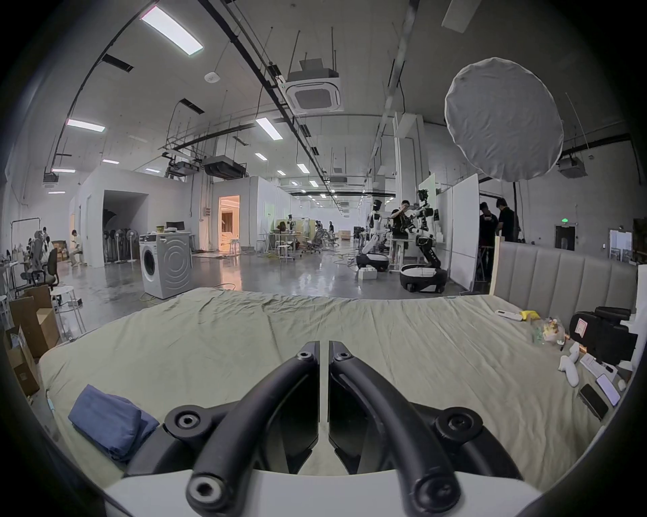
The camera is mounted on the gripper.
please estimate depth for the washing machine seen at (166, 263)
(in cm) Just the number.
188.2
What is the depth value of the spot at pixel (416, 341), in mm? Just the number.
570
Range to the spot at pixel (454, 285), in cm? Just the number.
274.3
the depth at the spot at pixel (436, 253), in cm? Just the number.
372.4
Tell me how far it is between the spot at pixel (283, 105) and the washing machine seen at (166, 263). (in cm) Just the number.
422.8
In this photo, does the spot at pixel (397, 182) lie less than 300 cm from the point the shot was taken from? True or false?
False.
